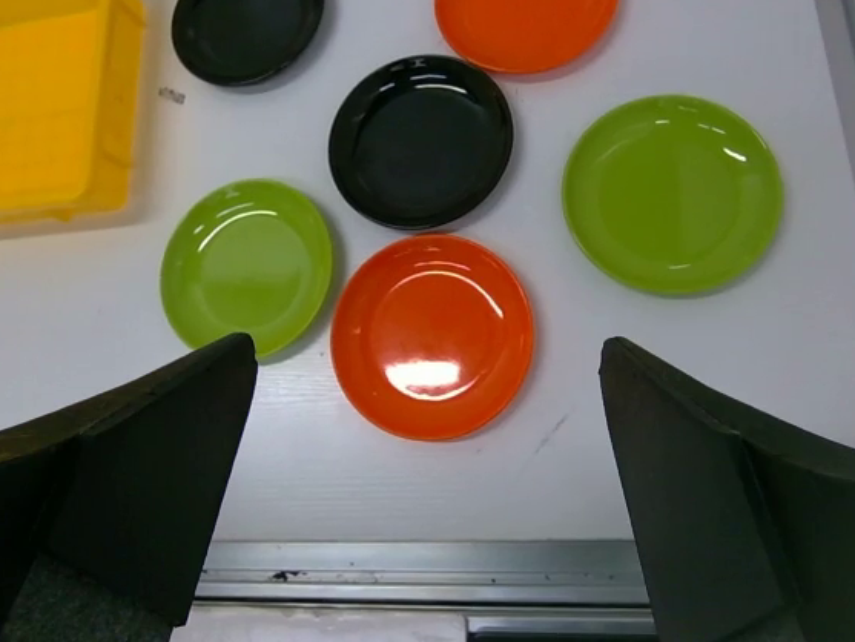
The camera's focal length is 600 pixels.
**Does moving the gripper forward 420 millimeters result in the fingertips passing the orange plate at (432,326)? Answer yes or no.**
Yes.

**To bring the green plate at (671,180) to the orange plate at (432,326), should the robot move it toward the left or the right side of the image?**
Left.

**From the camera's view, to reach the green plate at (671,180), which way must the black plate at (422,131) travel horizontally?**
Right.

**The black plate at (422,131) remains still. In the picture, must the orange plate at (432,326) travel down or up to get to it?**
Up.

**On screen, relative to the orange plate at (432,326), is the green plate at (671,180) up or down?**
Up.

